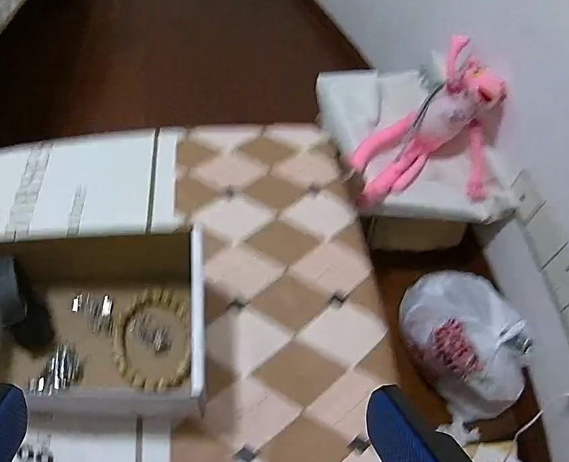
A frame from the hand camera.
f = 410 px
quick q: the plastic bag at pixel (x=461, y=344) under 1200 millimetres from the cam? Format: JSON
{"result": true}

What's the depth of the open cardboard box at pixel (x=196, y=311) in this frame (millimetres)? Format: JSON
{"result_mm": 247}

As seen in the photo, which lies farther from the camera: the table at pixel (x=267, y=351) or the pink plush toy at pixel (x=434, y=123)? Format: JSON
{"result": "pink plush toy"}

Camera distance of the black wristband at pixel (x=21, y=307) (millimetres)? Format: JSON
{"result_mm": 254}

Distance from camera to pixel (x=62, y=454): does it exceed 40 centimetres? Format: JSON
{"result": false}

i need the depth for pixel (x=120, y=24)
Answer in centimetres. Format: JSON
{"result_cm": 156}

